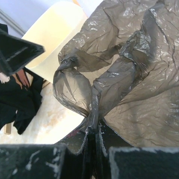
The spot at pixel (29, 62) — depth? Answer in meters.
0.29 m
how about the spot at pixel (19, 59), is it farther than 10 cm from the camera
yes
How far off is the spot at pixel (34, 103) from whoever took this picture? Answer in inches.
29 in
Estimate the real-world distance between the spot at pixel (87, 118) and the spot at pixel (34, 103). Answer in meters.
0.66 m
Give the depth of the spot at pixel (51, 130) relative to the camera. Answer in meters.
0.64 m
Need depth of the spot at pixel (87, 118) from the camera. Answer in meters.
0.12 m
